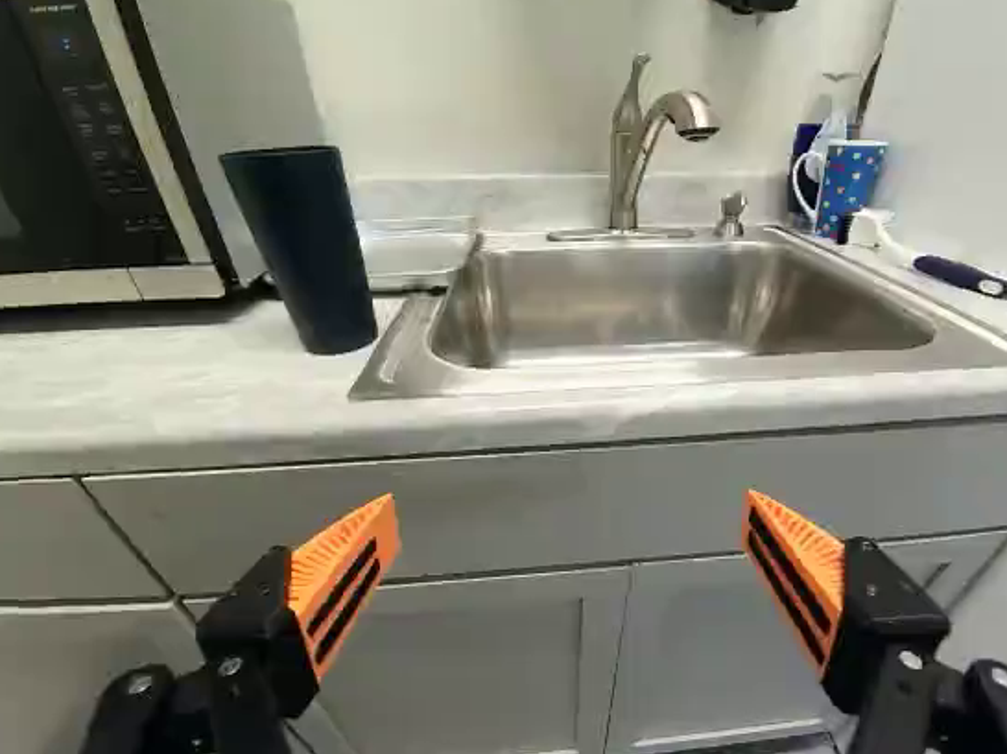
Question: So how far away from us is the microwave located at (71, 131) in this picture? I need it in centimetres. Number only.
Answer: 36.3

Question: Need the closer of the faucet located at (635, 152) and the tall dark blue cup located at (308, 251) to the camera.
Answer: tall dark blue cup

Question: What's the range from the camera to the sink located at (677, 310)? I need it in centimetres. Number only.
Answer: 78.4

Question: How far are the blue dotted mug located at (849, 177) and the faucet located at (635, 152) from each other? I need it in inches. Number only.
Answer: 13.7

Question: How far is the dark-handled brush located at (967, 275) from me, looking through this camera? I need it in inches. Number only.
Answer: 21.0

